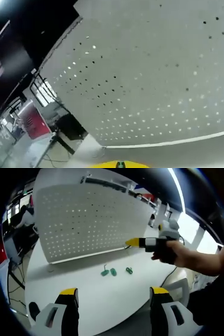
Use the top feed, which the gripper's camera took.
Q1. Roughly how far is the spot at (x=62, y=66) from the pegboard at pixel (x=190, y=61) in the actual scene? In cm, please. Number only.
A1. 30

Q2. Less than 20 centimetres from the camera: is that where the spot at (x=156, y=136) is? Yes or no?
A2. no

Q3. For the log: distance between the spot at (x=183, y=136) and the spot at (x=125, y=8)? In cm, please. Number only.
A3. 32

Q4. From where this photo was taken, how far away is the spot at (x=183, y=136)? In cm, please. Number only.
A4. 27

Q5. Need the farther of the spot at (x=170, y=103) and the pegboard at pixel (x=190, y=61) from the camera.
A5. spot at (x=170, y=103)

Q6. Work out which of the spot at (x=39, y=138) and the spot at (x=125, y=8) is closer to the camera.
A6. spot at (x=125, y=8)

